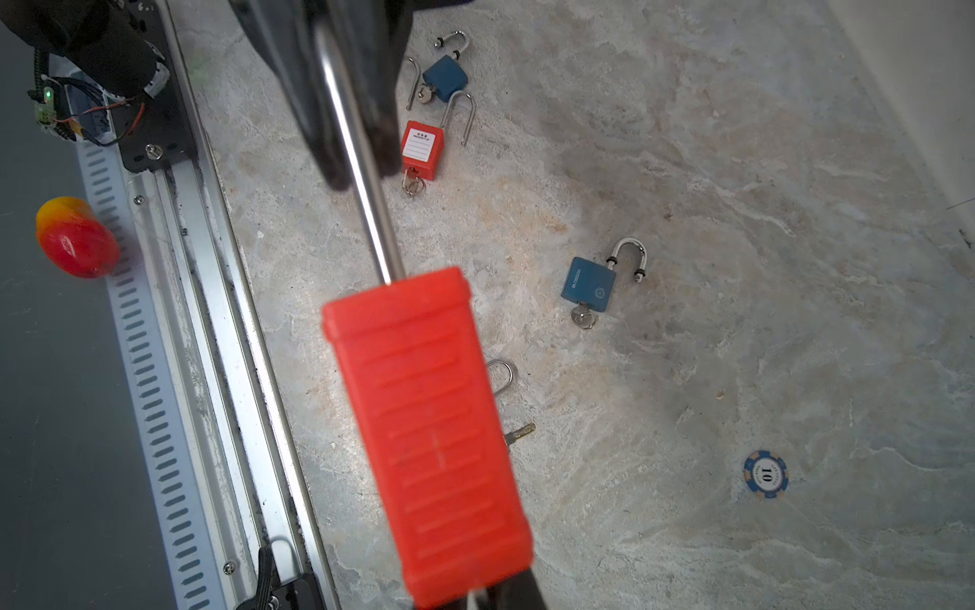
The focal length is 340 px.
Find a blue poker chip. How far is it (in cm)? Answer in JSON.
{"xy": [765, 474], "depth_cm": 32.4}
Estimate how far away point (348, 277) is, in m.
0.35
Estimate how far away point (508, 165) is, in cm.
37.2
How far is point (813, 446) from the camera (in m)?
0.33
